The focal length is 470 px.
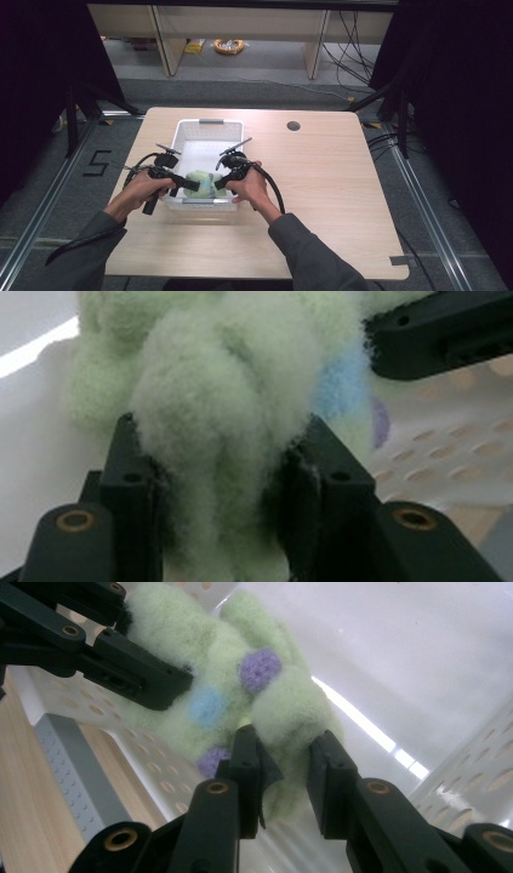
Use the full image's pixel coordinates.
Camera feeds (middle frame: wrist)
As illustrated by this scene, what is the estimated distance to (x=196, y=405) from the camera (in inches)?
2.84

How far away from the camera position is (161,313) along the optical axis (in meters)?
0.090

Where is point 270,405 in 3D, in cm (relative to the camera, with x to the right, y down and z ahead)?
(0.2, -0.5, 7.9)

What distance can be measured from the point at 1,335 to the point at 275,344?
10.3 cm

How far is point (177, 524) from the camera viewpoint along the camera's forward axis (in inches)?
3.29

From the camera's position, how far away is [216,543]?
0.087 m

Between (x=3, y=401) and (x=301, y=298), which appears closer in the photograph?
(x=301, y=298)

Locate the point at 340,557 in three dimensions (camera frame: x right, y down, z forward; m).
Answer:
(0.012, 0.018, 0.076)

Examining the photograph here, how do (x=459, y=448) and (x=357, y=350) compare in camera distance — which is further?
(x=459, y=448)

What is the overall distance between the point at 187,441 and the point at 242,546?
26mm

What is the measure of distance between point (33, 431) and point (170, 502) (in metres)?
0.078

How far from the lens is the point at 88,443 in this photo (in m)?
0.145

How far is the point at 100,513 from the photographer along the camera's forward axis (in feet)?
0.222

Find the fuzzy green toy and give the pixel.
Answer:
(229, 355)

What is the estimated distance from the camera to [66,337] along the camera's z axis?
0.147m

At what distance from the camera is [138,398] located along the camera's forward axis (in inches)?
3.10
